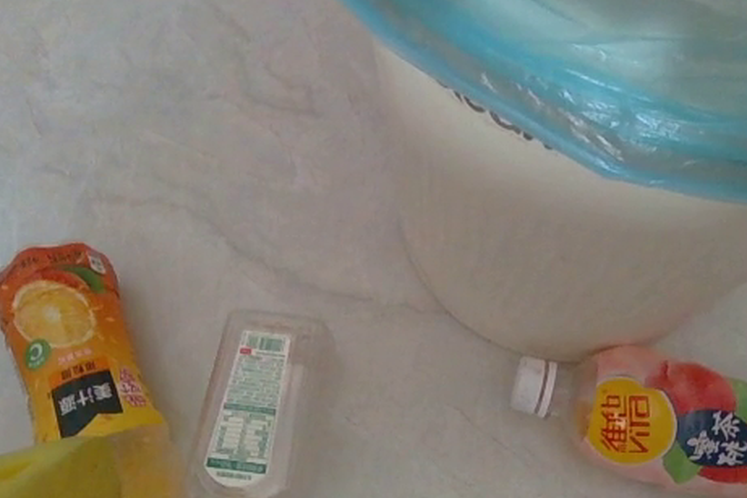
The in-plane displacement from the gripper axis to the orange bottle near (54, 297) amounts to 203 millimeters left and 110 millimeters down.
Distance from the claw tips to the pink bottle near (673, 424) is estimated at 260 millimeters.
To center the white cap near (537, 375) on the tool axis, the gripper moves 56 millimeters right and 147 millimeters down.
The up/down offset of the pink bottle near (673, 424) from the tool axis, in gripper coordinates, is 152 millimeters down.
